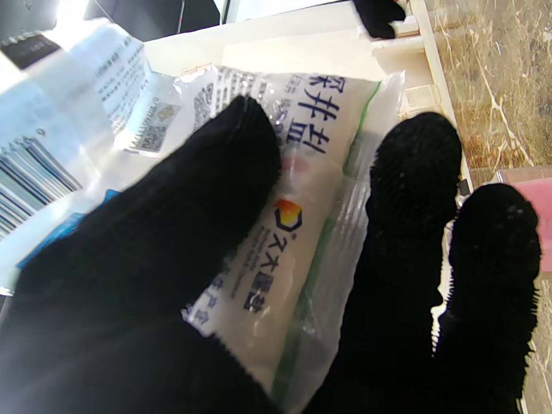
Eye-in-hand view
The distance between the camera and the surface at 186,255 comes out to 7.0cm.
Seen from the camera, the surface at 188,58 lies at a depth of 114.6cm.
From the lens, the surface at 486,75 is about 45.4cm away.
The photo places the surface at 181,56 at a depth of 116.6cm.
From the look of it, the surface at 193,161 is 7.6cm from the camera.
